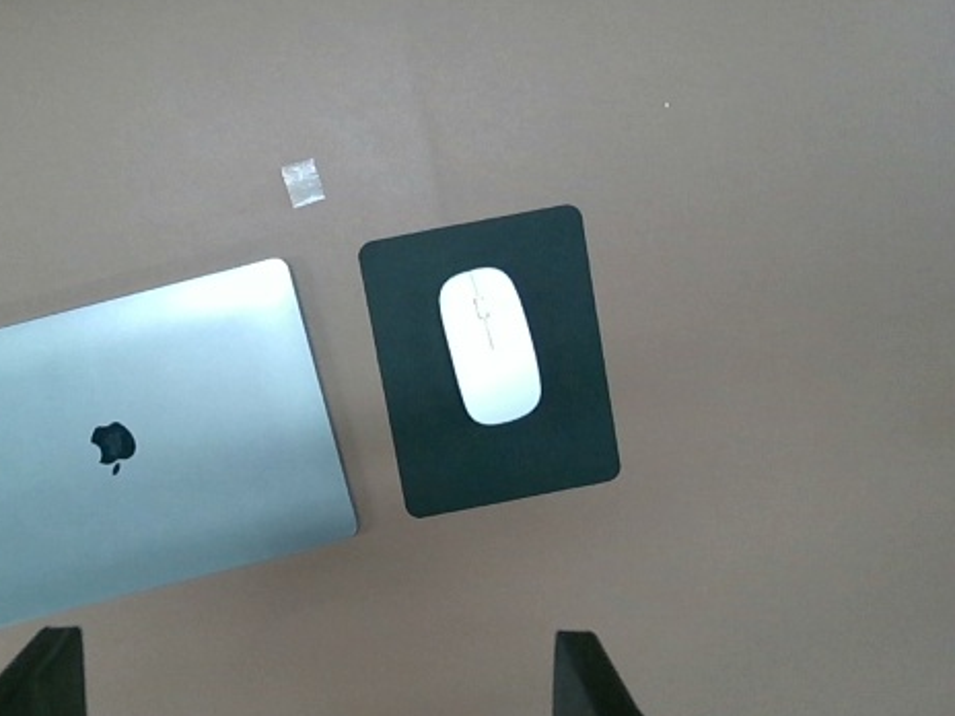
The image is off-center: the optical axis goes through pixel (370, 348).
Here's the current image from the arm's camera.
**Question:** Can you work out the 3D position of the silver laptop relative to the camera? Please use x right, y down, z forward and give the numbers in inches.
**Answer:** (-6.8, 2.7, 22.4)

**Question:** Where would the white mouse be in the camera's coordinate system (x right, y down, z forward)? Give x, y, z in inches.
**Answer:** (3.2, -0.6, 22.7)

